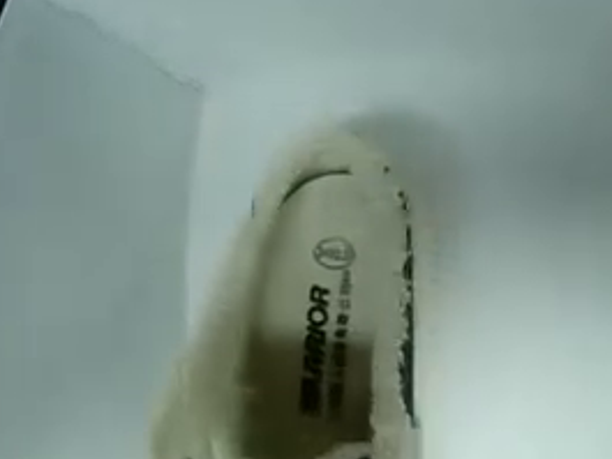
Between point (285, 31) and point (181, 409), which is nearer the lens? point (181, 409)
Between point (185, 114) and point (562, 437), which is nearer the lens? point (562, 437)
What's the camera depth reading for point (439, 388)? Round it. 0.20 m
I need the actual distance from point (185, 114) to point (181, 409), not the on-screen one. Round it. 0.16 m
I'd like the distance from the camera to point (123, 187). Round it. 0.20 m
